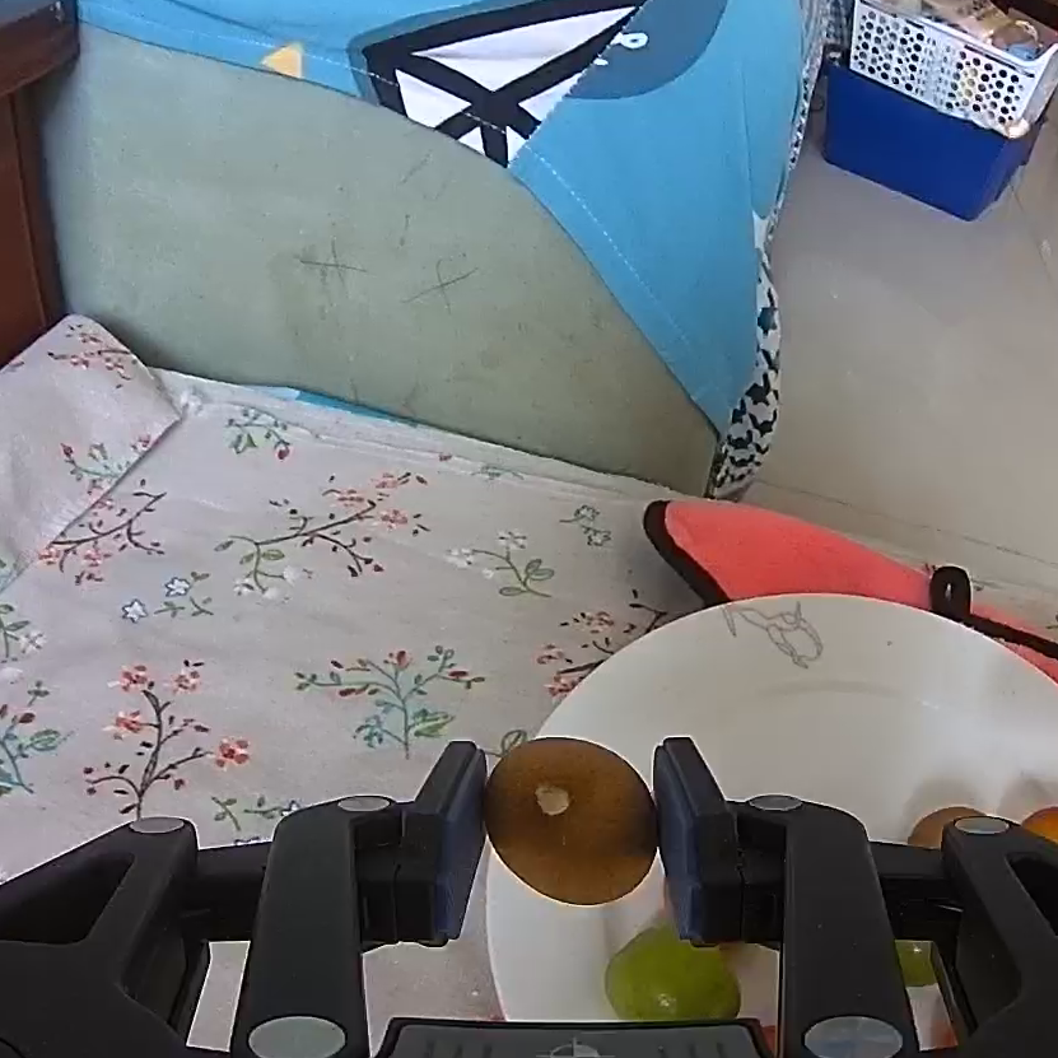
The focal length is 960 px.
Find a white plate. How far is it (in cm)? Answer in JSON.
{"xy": [870, 709], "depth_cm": 29.1}
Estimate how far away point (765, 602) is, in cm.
30.7
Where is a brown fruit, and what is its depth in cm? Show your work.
Position in the image: (565, 807)
Opposite edges: (570, 739), (570, 903)
Size in pixels = 903 - 739 = 164 px
True size ~ 2.6 cm
Distance from the camera = focal length * true size / size in pixels = 960 * 2.6 / 164 = 15.2 cm
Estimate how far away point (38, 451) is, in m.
0.333
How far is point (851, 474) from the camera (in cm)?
96.5
